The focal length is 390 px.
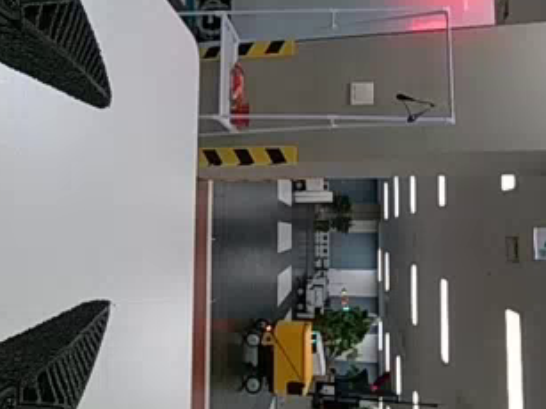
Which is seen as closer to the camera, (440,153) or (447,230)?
(440,153)

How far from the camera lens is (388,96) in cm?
210.8

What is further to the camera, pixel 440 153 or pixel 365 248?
pixel 365 248

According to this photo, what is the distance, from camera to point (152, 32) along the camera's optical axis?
472 mm

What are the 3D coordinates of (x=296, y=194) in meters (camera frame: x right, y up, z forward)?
(0.557, 0.240, 9.461)

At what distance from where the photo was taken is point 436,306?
6.819m

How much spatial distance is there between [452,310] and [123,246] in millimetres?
6350

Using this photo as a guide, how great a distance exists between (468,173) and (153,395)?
2664 millimetres

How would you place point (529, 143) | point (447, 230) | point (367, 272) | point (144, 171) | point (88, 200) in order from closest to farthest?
1. point (88, 200)
2. point (144, 171)
3. point (529, 143)
4. point (447, 230)
5. point (367, 272)

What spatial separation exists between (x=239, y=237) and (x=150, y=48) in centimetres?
383.8

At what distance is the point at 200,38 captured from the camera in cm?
235.0

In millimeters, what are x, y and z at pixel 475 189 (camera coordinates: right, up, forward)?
(2522, 189, 4839)

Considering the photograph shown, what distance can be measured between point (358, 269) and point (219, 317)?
9.826 meters

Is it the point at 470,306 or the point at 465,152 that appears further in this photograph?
the point at 470,306

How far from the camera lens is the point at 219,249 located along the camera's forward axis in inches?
139.26

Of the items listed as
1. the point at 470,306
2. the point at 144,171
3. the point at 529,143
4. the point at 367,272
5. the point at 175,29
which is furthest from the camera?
the point at 367,272

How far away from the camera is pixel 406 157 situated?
7.028 ft

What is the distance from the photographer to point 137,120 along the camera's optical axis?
17.42 inches

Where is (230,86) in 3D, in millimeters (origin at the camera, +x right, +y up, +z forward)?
(-222, 612, 1982)

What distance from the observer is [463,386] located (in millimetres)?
5391

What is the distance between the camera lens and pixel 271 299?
613.2cm

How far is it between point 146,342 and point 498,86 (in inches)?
86.37

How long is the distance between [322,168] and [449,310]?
4.779 meters
